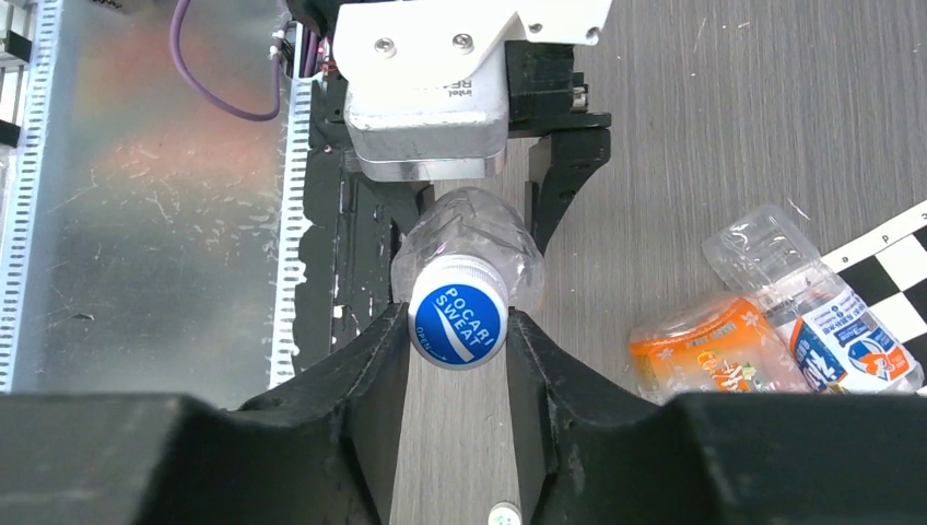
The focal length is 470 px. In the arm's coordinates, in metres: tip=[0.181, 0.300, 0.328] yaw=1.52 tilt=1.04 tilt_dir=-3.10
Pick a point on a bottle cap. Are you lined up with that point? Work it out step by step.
Bottle cap: pixel (458, 305)
Going straight down, the gripper lands at: (456, 317)
Gap right in the picture ≈ 0.003 m
Gap up in the picture ≈ 0.003 m
Picture right, in the arm's axes = (cos(yaw), sin(yaw)) = (cos(1.52), sin(1.52)) = (0.051, 0.999)
Picture up, in the arm's axes = (-sin(yaw), cos(yaw)) = (-0.999, 0.051)
Move = gap right * picture right + gap up * picture up = 0.003 * (0.051, 0.999) + 0.003 * (-0.999, 0.051) = (-0.003, 0.003) m
New position = tip + move = (0.181, 0.300) + (-0.003, 0.003) = (0.178, 0.303) m
Length of the move = sqrt((-0.003)^2 + 0.003^2) = 0.004 m
Lined up (within 0.02 m)? 0.004 < 0.02, so yes
